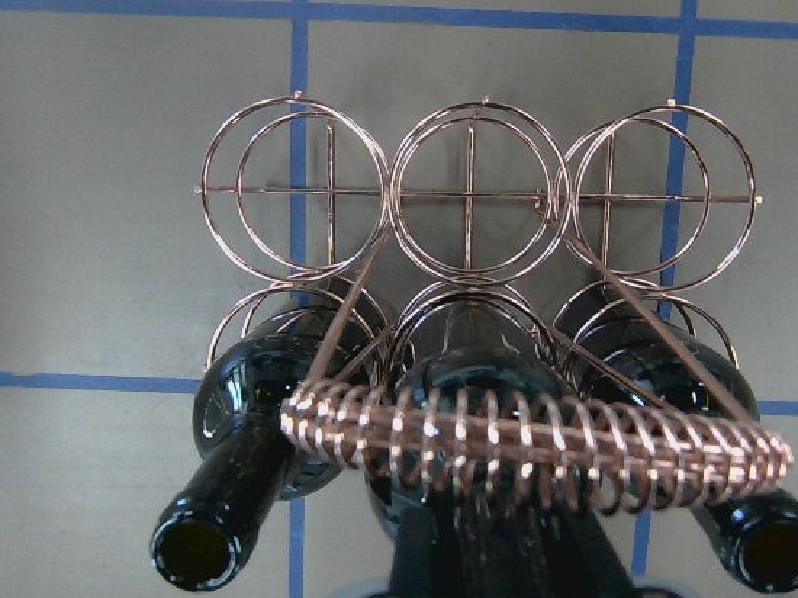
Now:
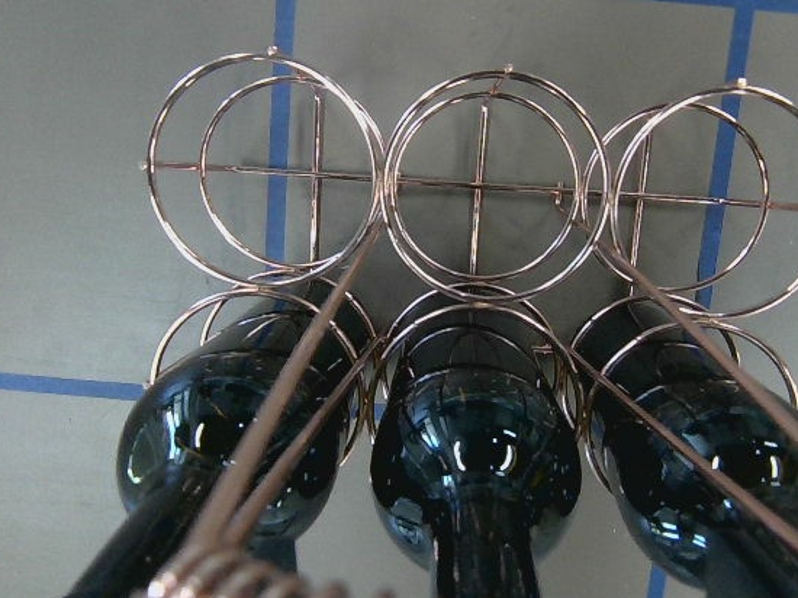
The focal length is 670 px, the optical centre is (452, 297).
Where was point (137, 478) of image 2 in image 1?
[210, 433]
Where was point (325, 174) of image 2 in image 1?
[339, 191]
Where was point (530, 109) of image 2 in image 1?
[508, 129]
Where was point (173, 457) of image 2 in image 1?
[238, 409]
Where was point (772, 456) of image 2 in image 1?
[705, 394]
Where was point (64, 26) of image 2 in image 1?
[112, 77]
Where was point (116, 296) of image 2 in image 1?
[163, 304]
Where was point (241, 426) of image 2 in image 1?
[291, 387]
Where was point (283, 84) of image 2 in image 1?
[300, 118]
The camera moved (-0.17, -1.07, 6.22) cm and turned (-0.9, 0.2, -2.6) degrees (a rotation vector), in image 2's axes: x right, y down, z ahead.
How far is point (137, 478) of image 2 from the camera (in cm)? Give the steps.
Match in image 1: (210, 433)
Lens distortion: small
Without the rotation = (210, 433) rotated by (0.9, -0.2, 2.6) degrees = (202, 411)
Parallax in y = 411 - 478 = -67 px
Pixels from centre = 411 - 297 = 114 px
Depth = (focal length · move down - pixels from centre · move ahead) / parallax = (670 · (-1.07) - 114 · 6.22) / (-67) = (-716.9 - 709.08) / (-67) = -1425.98 / (-67) = 21.3 cm
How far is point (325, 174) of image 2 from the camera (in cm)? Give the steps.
Match in image 1: (339, 191)
Lens distortion: small
Without the rotation = (339, 191) rotated by (0.9, -0.2, 2.6) degrees = (341, 175)
Parallax in x = 341 - 325 = 16 px
Pixels from centre = 341 - 452 = -111 px
Depth = (focal length · move right - pixels from centre · move ahead) / parallax = (670 · (-0.17) - (-111) · 6.22) / 16 = (-113.9 - (-690.42)) / 16 = 576.52 / 16 = 36.0 cm
